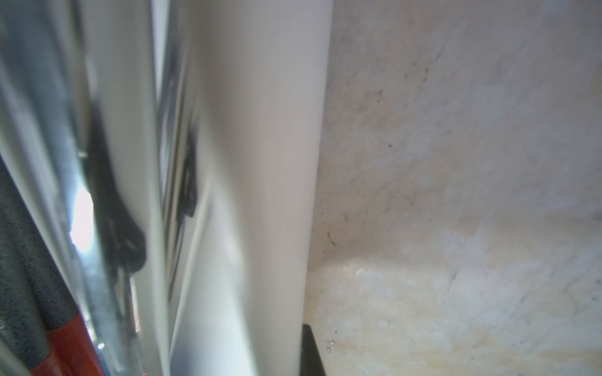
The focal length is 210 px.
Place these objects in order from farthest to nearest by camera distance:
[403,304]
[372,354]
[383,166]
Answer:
[372,354] > [403,304] > [383,166]

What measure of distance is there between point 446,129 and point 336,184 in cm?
3.9

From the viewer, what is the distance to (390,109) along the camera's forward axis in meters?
0.07

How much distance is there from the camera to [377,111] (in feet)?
0.23

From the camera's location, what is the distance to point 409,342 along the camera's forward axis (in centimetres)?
11.2

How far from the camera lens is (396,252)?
0.09m

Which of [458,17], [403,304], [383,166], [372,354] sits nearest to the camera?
[458,17]

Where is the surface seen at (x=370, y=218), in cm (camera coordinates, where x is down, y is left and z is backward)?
(0.8, -3.0, -8.6)

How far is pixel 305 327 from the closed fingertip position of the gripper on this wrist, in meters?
0.01

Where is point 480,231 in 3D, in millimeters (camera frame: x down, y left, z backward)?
(12, -68, -78)

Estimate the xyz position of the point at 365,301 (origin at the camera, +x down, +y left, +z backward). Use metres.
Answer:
(0.049, -0.034, -0.107)

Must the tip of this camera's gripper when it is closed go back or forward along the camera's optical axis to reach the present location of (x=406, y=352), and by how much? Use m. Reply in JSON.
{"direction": "forward", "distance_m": 0.021}

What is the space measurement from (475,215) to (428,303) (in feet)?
0.15

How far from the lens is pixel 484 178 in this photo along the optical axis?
0.230ft

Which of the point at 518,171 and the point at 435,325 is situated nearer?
the point at 518,171

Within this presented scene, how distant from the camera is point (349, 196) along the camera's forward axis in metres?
0.08

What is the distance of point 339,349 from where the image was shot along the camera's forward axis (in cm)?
12.9

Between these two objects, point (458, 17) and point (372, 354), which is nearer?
point (458, 17)

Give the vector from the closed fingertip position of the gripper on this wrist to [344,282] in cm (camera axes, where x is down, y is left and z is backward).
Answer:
(-1.1, -2.3, -0.9)

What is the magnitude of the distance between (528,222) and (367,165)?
57mm

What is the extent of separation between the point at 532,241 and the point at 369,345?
0.295 ft

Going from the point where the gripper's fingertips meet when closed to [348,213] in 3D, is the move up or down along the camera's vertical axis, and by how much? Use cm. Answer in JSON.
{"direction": "up", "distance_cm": 4.4}

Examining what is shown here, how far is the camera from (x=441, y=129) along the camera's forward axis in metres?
0.07

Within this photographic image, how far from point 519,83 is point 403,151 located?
3.2 cm

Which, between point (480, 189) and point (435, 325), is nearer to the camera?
point (480, 189)

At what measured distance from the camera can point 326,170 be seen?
8.2 centimetres

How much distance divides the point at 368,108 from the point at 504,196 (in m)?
0.05
